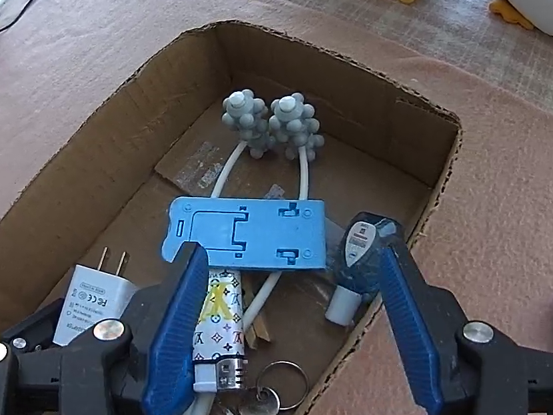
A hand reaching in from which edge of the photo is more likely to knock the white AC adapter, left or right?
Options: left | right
left
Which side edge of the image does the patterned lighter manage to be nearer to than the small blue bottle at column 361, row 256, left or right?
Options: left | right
left
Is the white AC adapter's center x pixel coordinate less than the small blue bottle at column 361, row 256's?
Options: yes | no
yes
